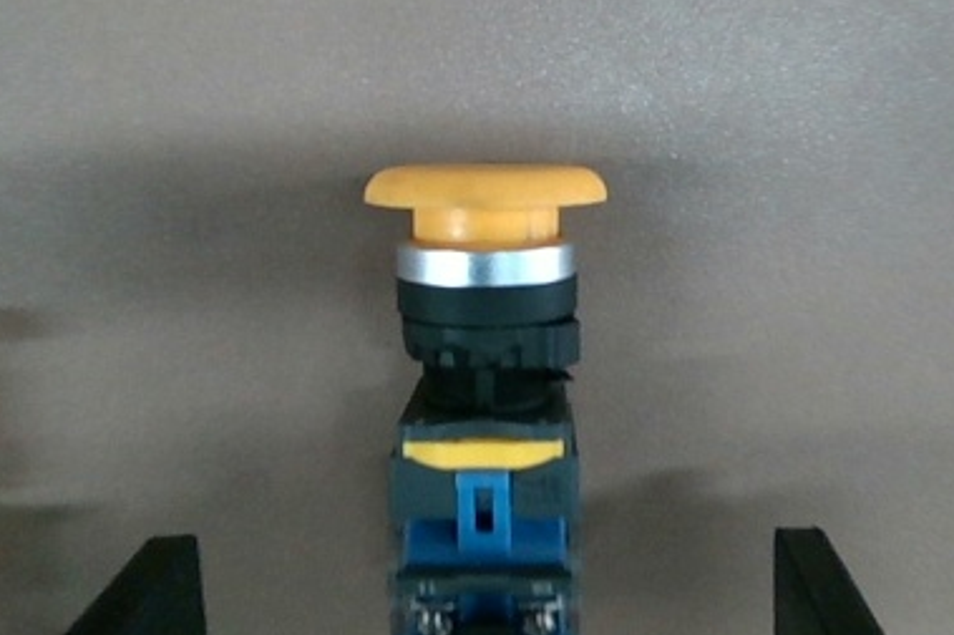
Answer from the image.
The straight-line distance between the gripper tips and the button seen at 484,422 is 27 millimetres.
